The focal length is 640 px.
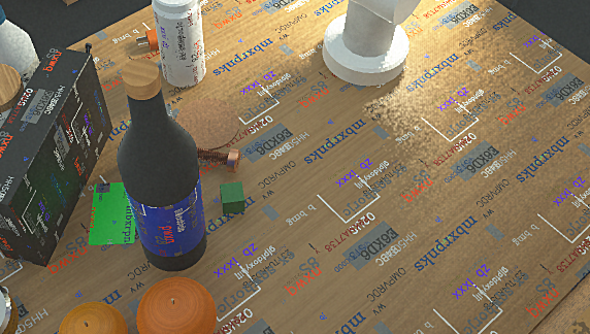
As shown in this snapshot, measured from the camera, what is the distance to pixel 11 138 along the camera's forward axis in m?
0.655

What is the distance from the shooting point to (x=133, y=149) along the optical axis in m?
0.567

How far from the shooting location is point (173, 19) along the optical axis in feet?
2.555

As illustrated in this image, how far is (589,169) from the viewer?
0.857m

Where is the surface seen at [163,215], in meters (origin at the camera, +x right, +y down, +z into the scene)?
(-0.130, 0.048, 0.629)

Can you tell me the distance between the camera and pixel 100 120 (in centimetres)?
79.6

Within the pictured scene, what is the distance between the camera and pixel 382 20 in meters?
0.840

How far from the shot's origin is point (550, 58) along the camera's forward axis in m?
0.966

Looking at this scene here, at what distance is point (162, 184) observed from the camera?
584 millimetres

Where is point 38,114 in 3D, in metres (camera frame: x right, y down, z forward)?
(-0.274, -0.056, 0.674)

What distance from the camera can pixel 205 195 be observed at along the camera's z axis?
2.619 ft
